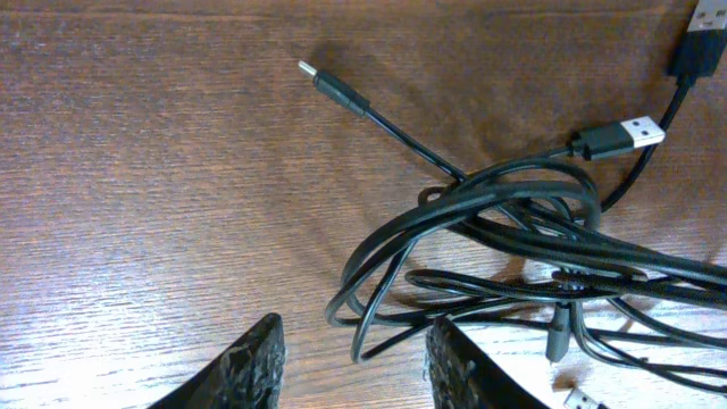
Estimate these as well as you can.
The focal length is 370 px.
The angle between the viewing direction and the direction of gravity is 18°.
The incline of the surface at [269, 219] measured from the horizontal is 0°.
